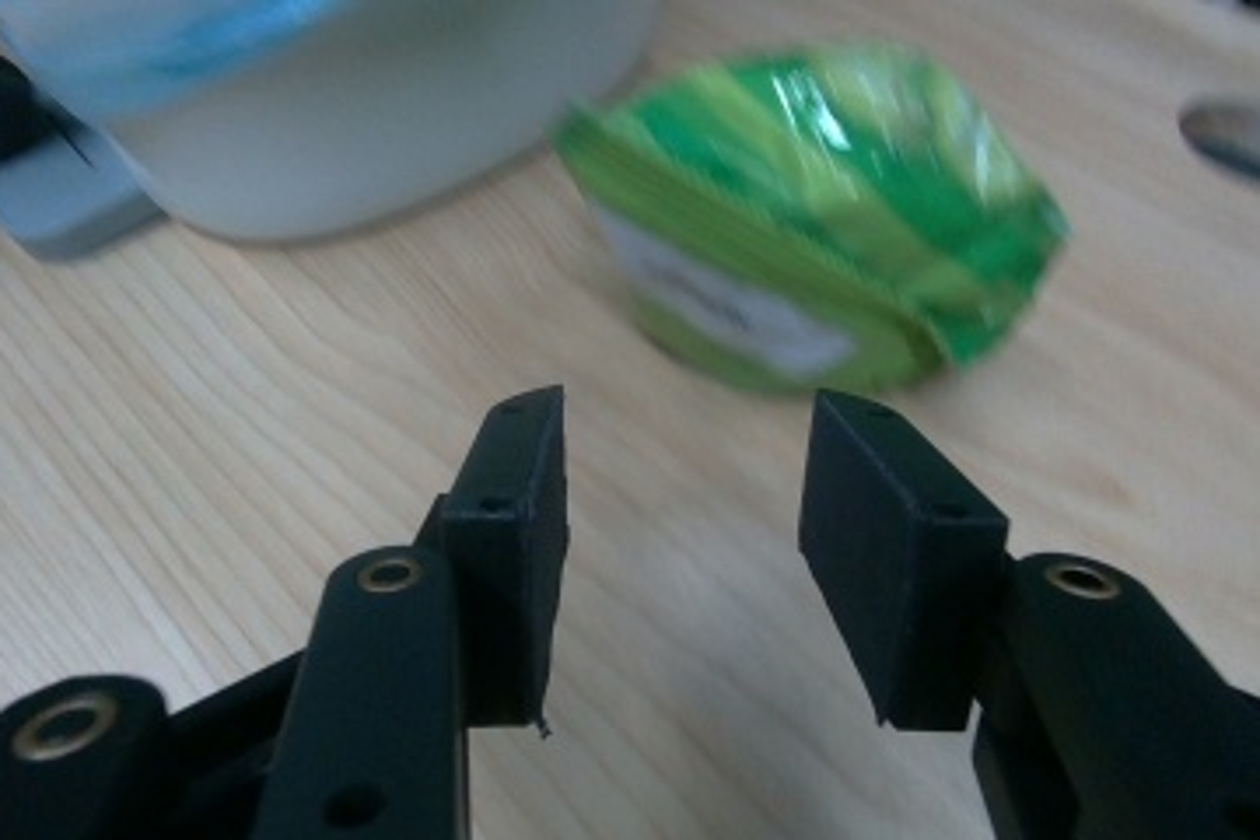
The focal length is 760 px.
Find the depth of the green packet.
Options: 5.2cm | 8.7cm | 14.5cm | 3.1cm

14.5cm

Could you tell me whether the green packet would fit into a gap 6cm wide?
Options: Yes | No

No

